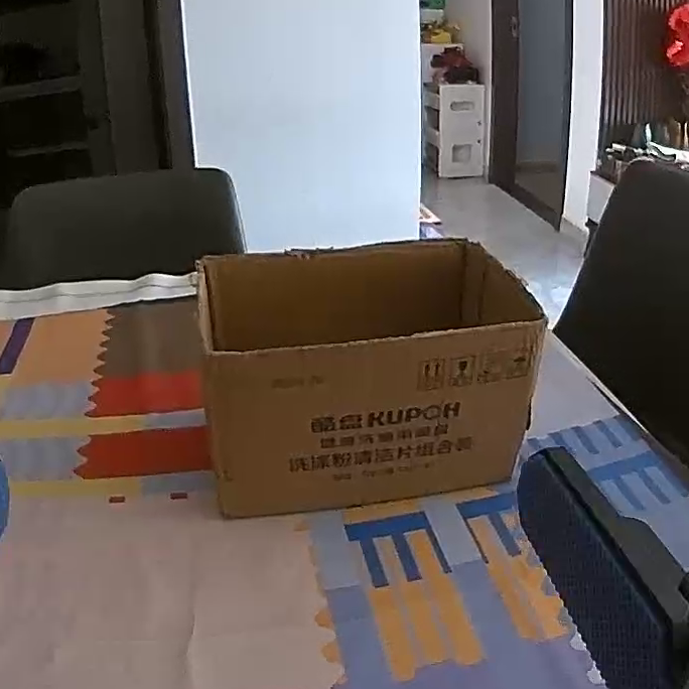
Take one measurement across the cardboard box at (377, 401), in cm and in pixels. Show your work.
Physical span ≈ 20.6 cm
Edges: (365, 245), (385, 502)
Span in pixels = √((385 − 365)² + (502 − 245)²) = 258 px
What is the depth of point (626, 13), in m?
2.14
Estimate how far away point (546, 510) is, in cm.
9.6
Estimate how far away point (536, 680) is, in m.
0.28
